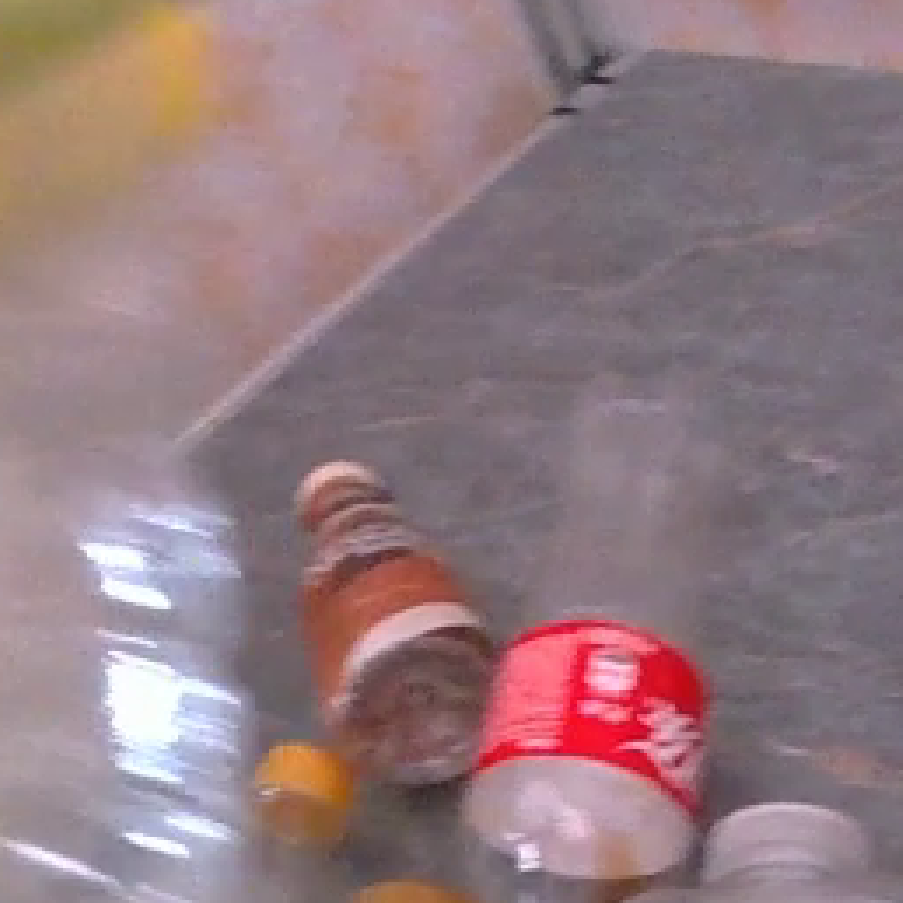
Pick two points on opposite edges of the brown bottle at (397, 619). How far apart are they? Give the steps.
Real size: about 5.1 cm
Edge pixels: (310, 637), (468, 605)
Apparent size = sqrt((468 - 310)^2 + (637 - 605)^2) = 161 px
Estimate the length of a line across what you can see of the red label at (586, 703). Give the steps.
Real size: about 5.8 cm
Edge pixels: (496, 685), (705, 727)
Apparent size = sqrt((705 - 496)^2 + (727 - 685)^2) = 213 px
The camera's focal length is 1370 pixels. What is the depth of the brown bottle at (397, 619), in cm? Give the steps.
Depth = focal length * real size / apparent size = 1370 * 5.1 / 161 = 43.4 cm
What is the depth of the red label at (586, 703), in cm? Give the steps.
Depth = focal length * real size / apparent size = 1370 * 5.8 / 213 = 37.3 cm
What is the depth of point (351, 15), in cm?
72.3
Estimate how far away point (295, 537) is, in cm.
57.0
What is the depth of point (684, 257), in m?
0.59
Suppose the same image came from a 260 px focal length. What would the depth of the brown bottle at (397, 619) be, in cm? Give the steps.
Depth = focal length * real size / apparent size = 260 * 5.1 / 161 = 8.2 cm
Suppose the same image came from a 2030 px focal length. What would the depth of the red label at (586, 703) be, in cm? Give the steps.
Depth = focal length * real size / apparent size = 2030 * 5.8 / 213 = 55.3 cm
